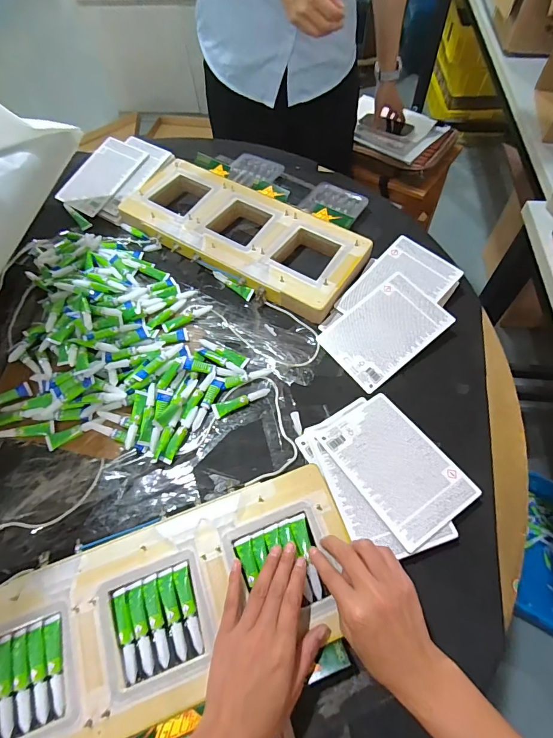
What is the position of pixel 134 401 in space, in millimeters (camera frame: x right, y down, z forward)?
(-191, 43, 521)

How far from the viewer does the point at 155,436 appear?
1.666 ft

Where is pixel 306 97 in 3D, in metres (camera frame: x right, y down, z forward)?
(0.064, -0.574, 0.821)

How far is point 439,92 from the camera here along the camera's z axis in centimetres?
204.3

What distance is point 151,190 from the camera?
708mm

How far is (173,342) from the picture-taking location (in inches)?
22.53

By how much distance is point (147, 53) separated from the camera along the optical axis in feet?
6.37

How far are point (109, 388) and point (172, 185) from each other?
1.407ft

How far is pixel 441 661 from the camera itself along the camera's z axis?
333 mm

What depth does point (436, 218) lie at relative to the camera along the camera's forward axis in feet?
5.55

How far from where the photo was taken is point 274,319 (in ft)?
1.98

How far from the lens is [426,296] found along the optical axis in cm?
57.6

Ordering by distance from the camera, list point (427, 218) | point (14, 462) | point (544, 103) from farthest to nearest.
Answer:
1. point (427, 218)
2. point (544, 103)
3. point (14, 462)

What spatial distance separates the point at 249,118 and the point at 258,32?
0.16 metres

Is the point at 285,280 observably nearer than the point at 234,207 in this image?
Yes

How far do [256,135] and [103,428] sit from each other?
2.496 feet

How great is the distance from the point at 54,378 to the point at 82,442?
0.10 metres

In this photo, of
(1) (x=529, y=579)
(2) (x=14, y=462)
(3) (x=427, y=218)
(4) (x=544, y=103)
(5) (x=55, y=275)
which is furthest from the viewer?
(3) (x=427, y=218)

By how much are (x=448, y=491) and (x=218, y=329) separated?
383mm

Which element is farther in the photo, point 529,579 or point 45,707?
point 529,579

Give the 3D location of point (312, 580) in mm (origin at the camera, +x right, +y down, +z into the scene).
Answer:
(37, 218, 400)

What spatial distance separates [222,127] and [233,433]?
2.569 feet

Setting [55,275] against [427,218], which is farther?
[427,218]
